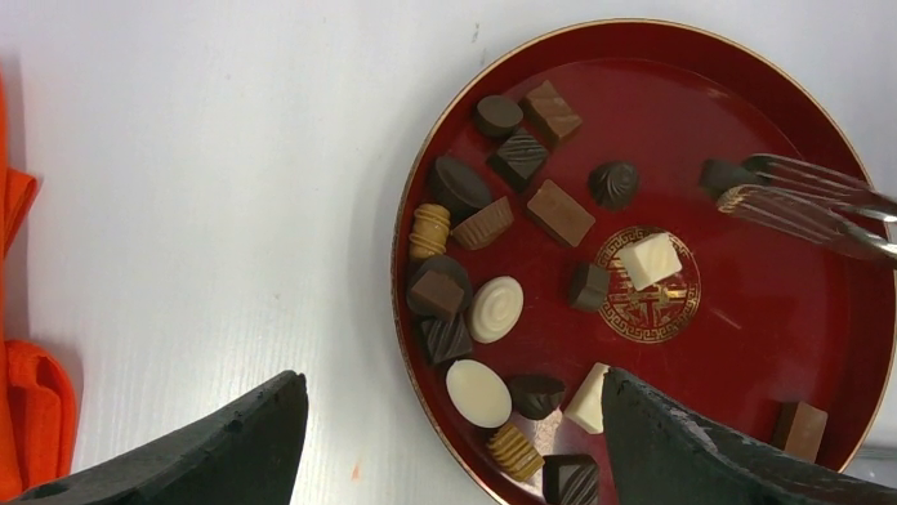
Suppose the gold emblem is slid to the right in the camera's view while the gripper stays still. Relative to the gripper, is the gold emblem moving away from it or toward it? Away from it.
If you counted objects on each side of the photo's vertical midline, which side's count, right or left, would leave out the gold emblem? Left.
